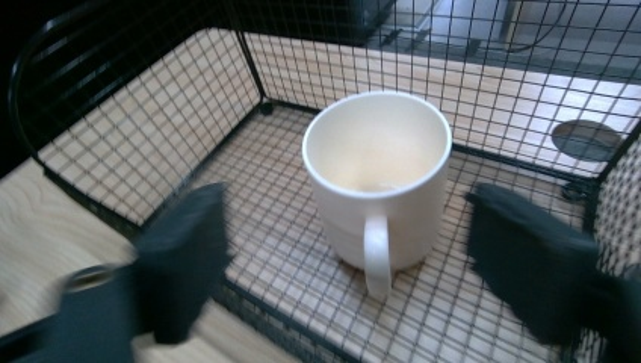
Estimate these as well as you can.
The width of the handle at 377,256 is 1.1 centimeters.
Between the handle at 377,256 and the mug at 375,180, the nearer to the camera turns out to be the handle.
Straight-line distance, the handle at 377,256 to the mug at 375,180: 11.3 centimeters.
